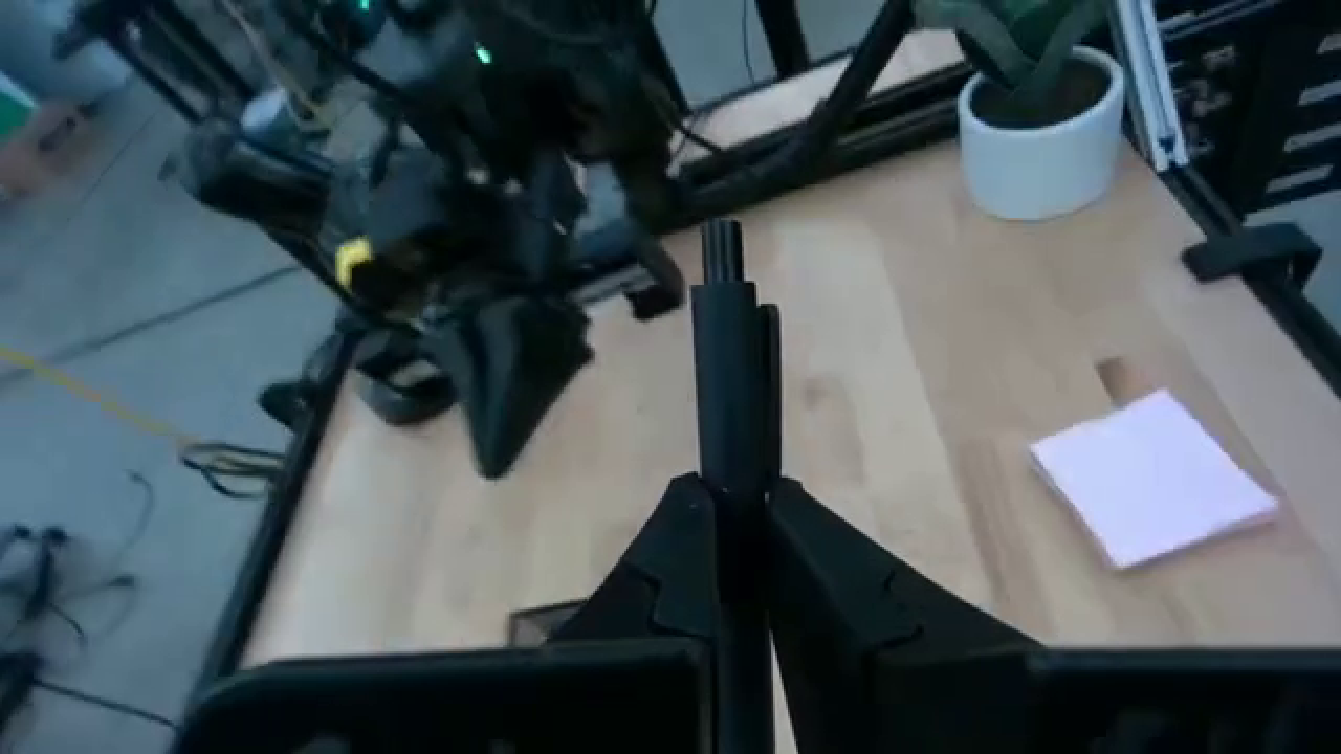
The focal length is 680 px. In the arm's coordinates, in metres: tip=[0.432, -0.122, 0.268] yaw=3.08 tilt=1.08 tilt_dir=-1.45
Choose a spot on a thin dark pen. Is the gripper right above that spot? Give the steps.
Thin dark pen: at (723, 357)
Spot straight below the gripper: (739, 502)
Gap right in the picture ≈ 0.004 m
Gap up in the picture ≈ 0.012 m
Picture right, in the arm's axes = (cos(yaw), sin(yaw)) = (cos(3.08), sin(3.08)) = (-0.998, 0.062)
Picture up, in the arm's axes = (-sin(yaw), cos(yaw)) = (-0.062, -0.998)
Move = gap right × picture right + gap up × picture up = 0.004 × (-0.998, 0.062) + 0.012 × (-0.062, -0.998) = (-0.005, -0.012) m
New position = tip + move = (0.432, -0.122) + (-0.005, -0.012) = (0.427, -0.134) m
Length of the move = √((-0.005)² + (-0.012)²) = 0.013 m
Lined up (within 0.02 m)? 0.013 < 0.02, so yes
